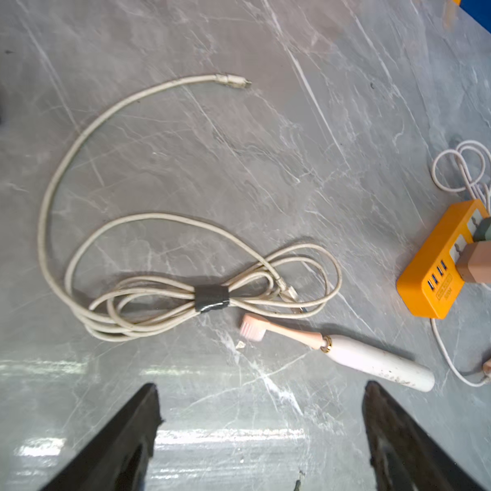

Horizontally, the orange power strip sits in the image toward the right.
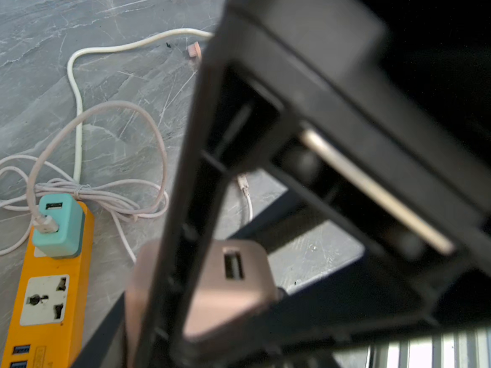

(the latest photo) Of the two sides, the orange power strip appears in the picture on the left.
